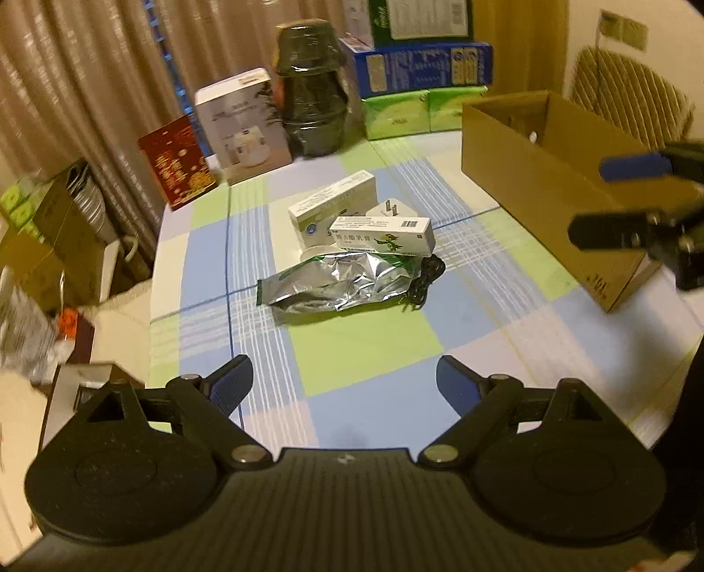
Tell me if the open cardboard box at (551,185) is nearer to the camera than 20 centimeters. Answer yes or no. no
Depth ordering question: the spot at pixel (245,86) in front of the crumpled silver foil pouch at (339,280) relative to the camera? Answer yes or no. no
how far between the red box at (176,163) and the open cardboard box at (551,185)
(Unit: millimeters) 569
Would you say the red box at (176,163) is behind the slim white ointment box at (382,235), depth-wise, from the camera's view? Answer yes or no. yes
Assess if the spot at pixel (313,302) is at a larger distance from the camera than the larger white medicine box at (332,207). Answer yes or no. no
